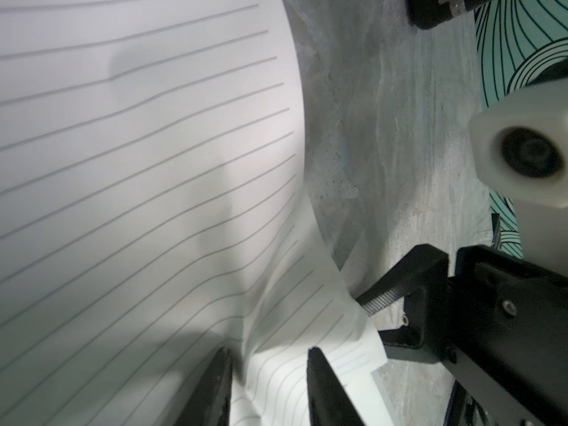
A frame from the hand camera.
<question>How far away from the viewer does the white lined page at [108, 162] sit in mm?</question>
<answer>65 millimeters</answer>
<question>Depth to the point at [357, 281], please. Measure in mm.</question>
<answer>163 millimeters</answer>
<question>how far away is the point at [467, 42] from the camera in this shot
Measure in mm.</question>
<answer>319 millimeters</answer>
<question>Depth check: which is nearer the camera, the point at [362, 330] or the point at [230, 155]?</question>
<answer>the point at [230, 155]</answer>
